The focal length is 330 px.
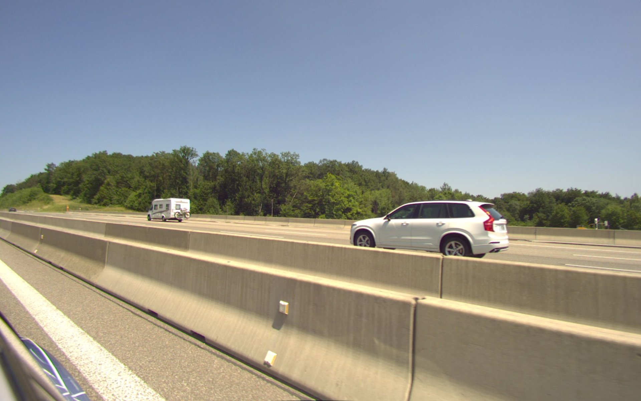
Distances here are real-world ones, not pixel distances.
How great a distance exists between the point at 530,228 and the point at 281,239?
37.7 ft

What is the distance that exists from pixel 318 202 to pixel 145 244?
230ft

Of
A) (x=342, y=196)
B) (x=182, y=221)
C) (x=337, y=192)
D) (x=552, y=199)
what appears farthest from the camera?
(x=342, y=196)

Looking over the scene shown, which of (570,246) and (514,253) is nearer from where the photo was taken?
(570,246)

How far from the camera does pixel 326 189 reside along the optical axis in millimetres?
74996

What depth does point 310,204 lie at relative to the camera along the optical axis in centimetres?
7959

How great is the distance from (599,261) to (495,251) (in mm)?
2008

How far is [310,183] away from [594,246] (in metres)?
72.4

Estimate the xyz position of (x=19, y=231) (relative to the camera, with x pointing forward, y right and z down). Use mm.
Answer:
(12177, -10805, 1124)

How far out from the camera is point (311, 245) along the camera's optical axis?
1398 centimetres

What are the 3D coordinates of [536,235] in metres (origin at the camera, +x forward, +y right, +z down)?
(7.87, 5.23, 0.83)

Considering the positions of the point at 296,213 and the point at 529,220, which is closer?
the point at 529,220

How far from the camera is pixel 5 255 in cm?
1008

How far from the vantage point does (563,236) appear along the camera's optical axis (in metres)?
7.53

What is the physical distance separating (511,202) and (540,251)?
1.35m

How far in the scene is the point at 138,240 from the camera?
9762mm

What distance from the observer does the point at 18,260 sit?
9182mm

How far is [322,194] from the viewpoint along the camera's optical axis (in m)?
77.4

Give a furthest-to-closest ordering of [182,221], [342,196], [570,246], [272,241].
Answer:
1. [342,196]
2. [182,221]
3. [272,241]
4. [570,246]

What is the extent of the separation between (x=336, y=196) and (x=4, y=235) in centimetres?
5644

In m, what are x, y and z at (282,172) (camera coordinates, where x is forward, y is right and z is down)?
(79.72, -7.84, -6.12)

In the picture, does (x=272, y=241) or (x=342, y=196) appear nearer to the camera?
(x=272, y=241)

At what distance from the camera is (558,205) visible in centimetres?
789
